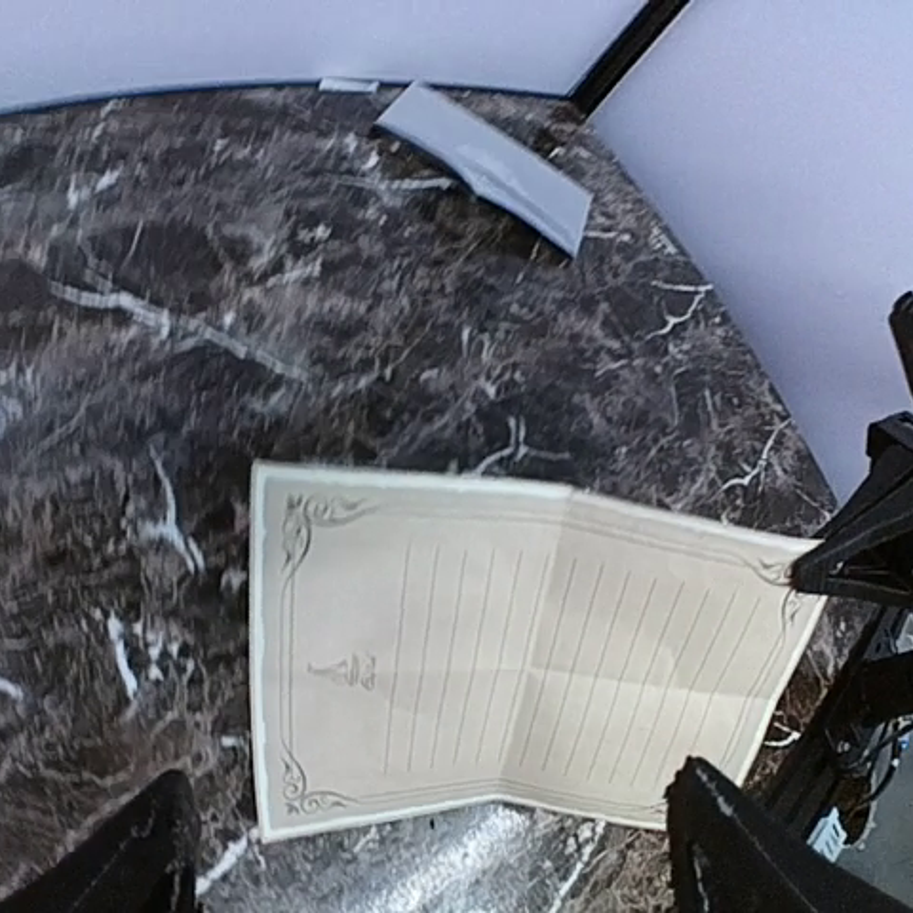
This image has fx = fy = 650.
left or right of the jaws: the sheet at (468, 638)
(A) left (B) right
B

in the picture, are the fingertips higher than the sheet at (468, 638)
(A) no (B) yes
A

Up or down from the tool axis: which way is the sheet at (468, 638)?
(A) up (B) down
B

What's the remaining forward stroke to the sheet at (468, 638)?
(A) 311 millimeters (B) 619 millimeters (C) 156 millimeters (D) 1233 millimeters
C

